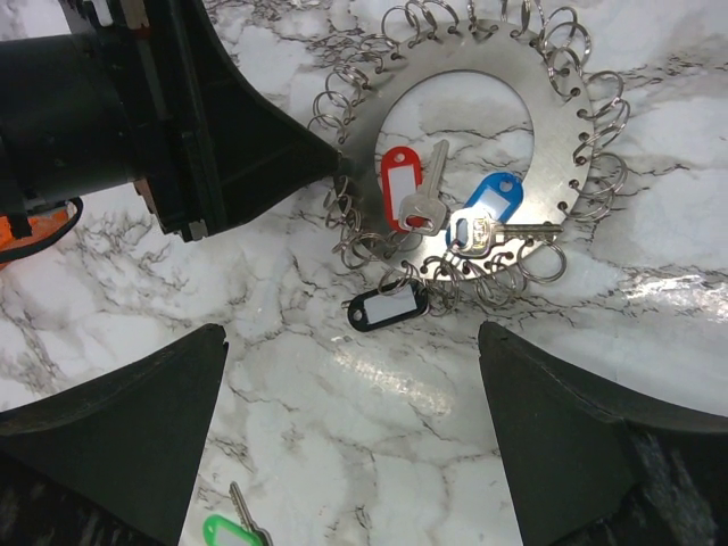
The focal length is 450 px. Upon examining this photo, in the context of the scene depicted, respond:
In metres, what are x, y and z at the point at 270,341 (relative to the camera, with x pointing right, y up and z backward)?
(-0.061, -0.042, -0.284)

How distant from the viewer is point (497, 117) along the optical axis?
0.758ft

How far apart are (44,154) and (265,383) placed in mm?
179

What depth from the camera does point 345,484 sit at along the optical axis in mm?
260

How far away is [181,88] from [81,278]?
0.273 m

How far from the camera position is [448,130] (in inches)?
9.51

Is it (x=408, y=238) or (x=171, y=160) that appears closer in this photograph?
(x=171, y=160)

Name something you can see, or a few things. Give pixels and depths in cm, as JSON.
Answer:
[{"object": "black tag", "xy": [387, 306], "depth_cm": 25.0}]

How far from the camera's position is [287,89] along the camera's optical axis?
285mm

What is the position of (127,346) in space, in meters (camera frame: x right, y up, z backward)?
(-0.182, -0.054, -0.337)

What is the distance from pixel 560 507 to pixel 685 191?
0.564ft

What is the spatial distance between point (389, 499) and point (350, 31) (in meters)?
0.274

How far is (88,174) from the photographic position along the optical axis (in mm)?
165

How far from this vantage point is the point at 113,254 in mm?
347

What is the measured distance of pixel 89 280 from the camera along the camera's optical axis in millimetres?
358

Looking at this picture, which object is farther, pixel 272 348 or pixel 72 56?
pixel 272 348

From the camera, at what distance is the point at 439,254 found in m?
0.240

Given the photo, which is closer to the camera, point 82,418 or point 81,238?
point 82,418
